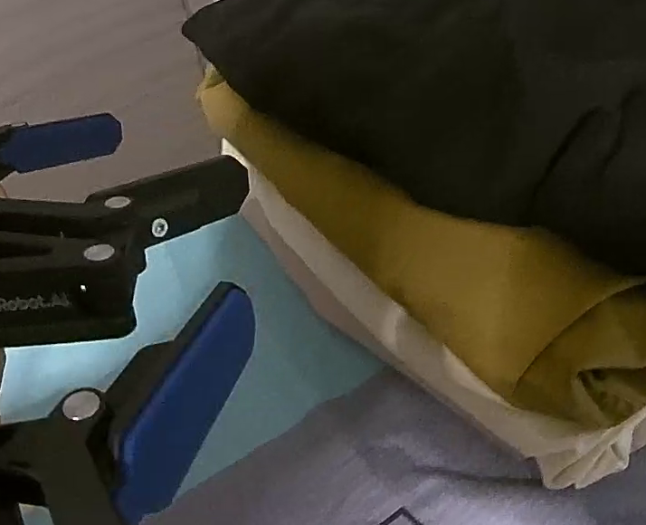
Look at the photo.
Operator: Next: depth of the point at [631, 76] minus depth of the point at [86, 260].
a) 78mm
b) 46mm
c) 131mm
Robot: b
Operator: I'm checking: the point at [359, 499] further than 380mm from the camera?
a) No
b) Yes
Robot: a
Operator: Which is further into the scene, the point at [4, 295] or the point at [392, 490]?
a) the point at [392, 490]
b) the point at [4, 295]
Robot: a
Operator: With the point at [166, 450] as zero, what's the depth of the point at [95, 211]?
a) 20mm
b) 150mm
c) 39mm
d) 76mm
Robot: c
